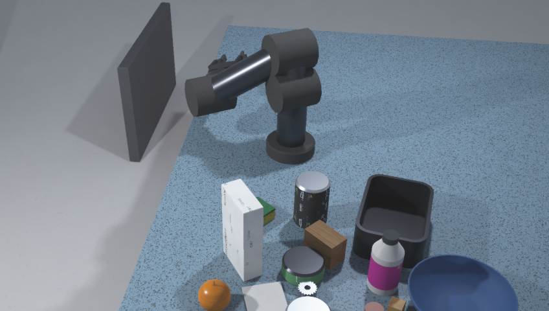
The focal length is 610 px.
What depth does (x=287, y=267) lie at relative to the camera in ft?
3.83

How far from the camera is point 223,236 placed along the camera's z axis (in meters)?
1.22

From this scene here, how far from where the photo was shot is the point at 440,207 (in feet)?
4.54

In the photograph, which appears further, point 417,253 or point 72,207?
point 72,207

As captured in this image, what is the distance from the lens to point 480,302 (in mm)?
1145

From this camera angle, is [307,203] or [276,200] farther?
[276,200]

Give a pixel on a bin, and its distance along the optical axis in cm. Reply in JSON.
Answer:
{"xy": [394, 213], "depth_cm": 135.7}

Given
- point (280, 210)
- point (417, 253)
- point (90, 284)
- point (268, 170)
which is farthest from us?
point (90, 284)

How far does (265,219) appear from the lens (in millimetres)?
1313

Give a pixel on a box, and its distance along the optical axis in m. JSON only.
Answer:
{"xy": [242, 229], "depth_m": 1.107}

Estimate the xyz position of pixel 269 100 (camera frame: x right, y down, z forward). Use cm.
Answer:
(-1.2, -13.3, 146.7)

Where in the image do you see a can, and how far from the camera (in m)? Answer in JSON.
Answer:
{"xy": [311, 198], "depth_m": 1.254}

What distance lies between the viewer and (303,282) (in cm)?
115.4

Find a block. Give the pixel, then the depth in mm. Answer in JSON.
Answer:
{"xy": [326, 243], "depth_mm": 1192}

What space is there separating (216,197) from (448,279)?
53.8 centimetres

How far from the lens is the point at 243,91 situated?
4.816 ft

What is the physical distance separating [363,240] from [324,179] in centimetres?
15.4

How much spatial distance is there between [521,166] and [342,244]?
605mm

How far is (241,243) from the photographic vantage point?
113.4 cm

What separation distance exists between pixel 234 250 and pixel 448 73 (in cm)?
108.5

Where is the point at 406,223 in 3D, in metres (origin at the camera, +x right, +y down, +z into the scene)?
(0.290, 0.149, 1.331)
